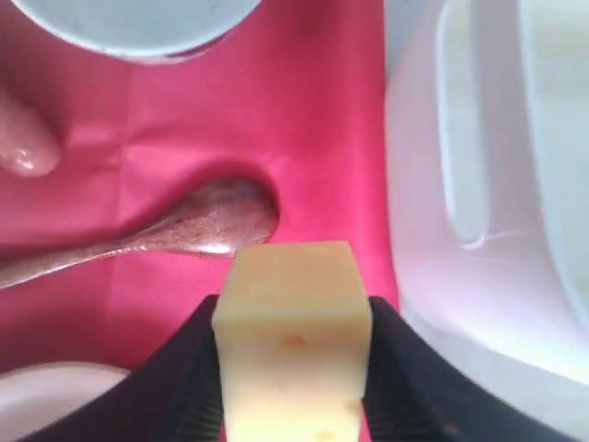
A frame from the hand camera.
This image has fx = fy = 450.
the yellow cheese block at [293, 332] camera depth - 92 mm
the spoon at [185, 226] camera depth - 216 mm
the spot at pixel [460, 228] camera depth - 146 mm
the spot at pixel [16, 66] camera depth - 230 mm
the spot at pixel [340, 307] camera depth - 94 mm
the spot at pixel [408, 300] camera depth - 224 mm
